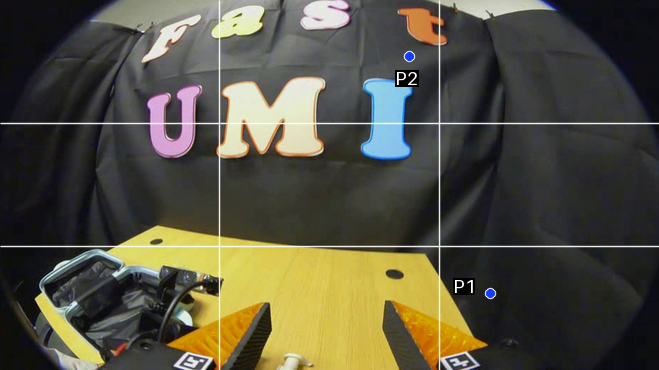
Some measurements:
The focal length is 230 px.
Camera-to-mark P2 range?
68.9cm
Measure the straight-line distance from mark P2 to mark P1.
109.6cm
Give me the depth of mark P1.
64.5cm
